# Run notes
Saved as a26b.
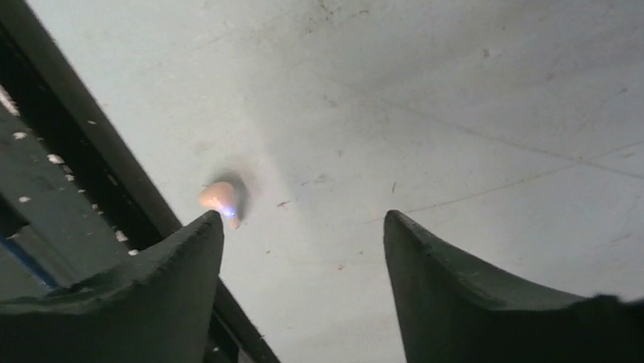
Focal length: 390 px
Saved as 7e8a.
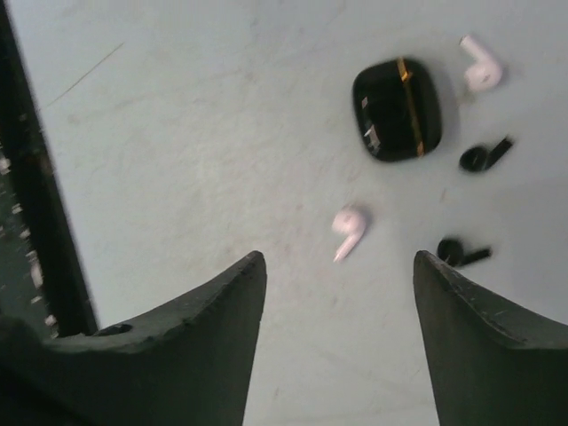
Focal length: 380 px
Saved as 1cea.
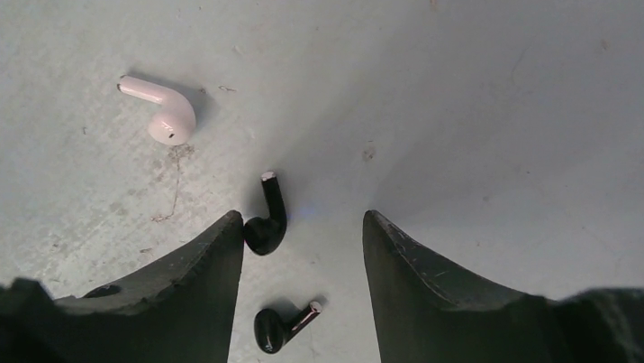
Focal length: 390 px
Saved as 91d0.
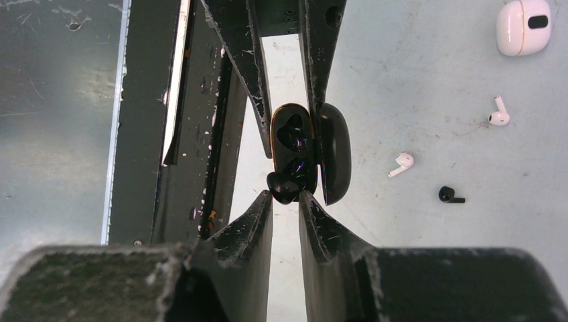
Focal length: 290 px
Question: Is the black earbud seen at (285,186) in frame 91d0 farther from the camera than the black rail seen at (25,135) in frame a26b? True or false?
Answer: False.

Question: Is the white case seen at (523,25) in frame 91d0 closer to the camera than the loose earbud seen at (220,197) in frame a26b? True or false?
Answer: False.

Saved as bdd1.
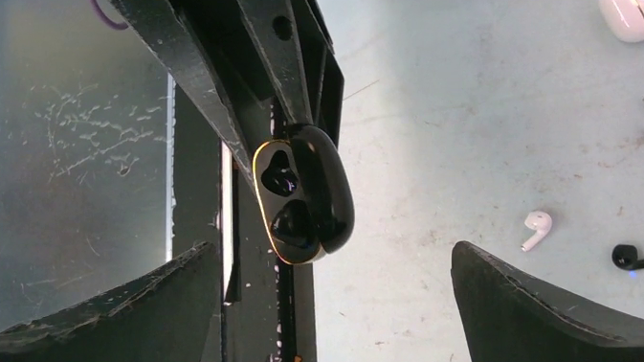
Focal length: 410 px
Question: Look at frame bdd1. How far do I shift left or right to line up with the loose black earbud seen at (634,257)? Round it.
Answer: Right 8 inches.

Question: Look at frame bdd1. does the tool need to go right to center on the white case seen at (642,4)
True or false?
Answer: True.

